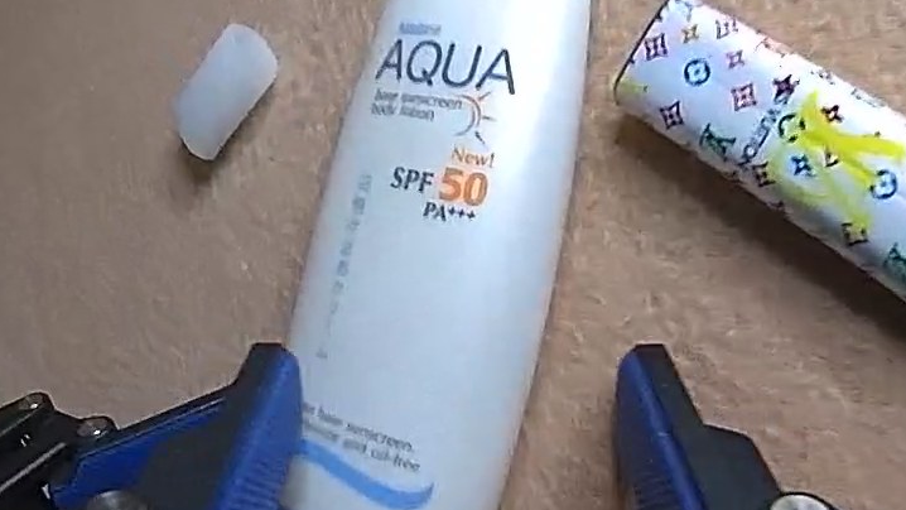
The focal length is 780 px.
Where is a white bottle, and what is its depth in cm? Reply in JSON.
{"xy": [419, 320], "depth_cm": 12.3}
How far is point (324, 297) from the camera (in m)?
0.13
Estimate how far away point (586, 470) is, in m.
0.13
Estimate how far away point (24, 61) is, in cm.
28.0
